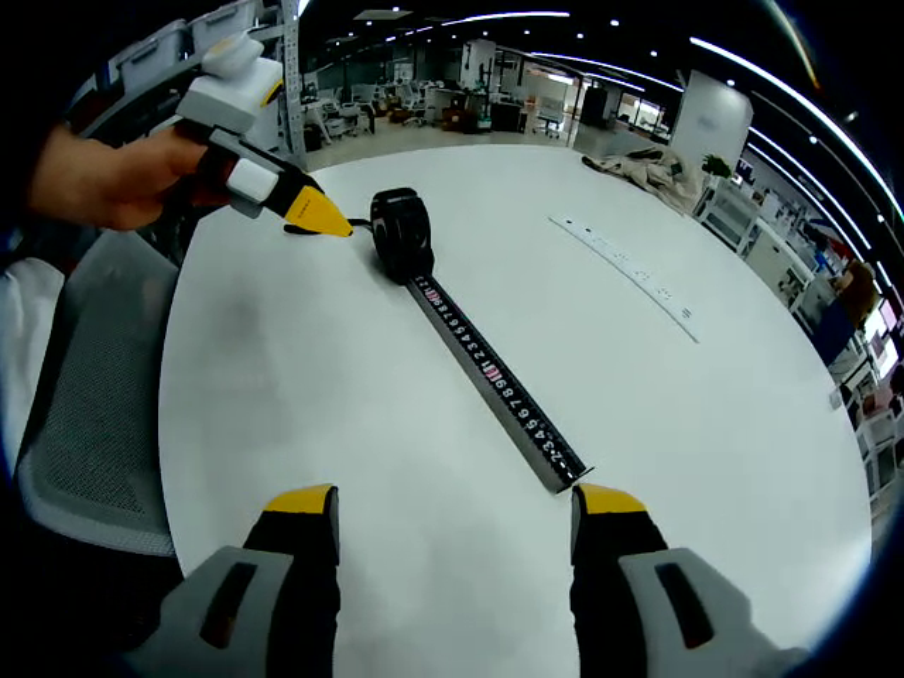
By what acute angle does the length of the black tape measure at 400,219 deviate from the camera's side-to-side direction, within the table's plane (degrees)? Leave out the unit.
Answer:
57
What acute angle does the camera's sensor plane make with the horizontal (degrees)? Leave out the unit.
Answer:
40
